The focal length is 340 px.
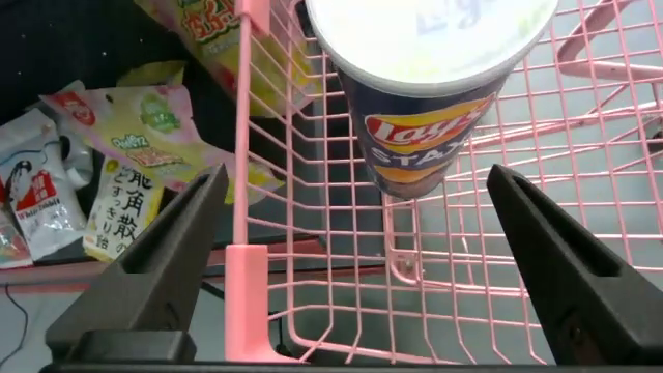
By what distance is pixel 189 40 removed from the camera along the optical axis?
37.6 centimetres

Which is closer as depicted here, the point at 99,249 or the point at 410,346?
the point at 99,249

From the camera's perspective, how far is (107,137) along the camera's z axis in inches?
13.32

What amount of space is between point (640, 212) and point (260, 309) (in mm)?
867

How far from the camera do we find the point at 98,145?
1.167ft

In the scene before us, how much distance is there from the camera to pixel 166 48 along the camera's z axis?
0.511m

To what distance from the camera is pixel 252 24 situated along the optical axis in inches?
9.66

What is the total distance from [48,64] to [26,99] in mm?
117

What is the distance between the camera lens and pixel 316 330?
0.924 metres

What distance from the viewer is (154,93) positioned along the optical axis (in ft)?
0.913

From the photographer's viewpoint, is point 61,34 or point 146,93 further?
point 61,34

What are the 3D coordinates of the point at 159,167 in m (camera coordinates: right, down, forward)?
(-0.187, -0.022, 0.371)

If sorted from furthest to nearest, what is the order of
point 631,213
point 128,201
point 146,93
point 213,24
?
point 631,213 > point 128,201 > point 213,24 > point 146,93

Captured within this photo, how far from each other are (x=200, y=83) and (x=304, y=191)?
23.9cm

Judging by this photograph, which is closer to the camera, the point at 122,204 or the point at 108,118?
the point at 108,118

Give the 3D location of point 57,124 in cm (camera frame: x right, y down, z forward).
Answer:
(-43.9, -10.0, 55.0)

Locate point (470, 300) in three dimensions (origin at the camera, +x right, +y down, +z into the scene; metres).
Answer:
(0.306, 0.251, 0.760)

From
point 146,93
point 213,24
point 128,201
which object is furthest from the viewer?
point 128,201

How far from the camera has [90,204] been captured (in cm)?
54.0

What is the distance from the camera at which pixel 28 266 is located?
1.937 feet

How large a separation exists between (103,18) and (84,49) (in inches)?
3.03

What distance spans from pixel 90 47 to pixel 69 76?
0.294 feet

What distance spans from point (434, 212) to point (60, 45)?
776 mm
